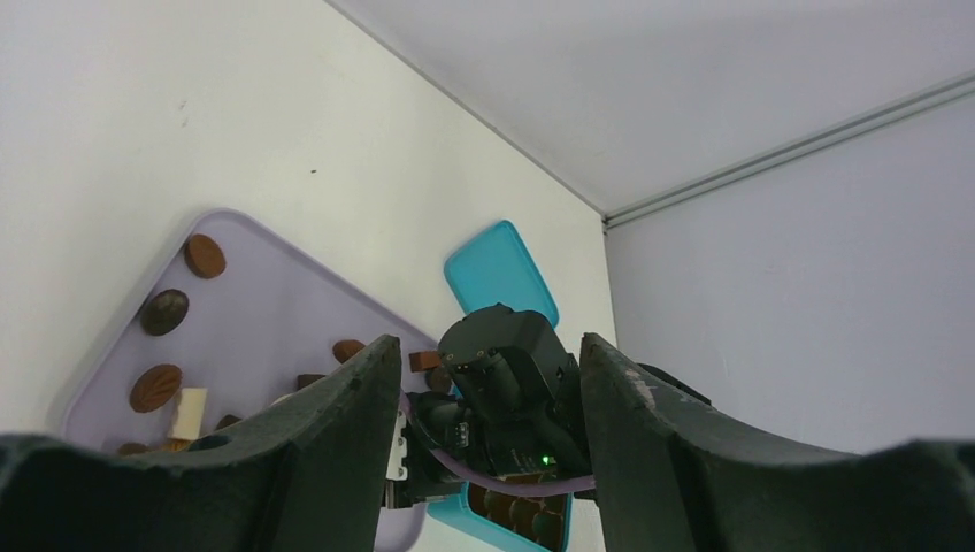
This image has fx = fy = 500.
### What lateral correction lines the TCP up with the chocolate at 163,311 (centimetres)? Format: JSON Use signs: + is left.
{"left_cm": 23.2}

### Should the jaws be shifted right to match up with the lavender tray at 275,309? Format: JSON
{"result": false}

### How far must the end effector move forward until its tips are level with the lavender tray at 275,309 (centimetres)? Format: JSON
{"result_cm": 17.4}

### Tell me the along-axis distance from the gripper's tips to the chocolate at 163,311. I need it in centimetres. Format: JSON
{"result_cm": 12.5}

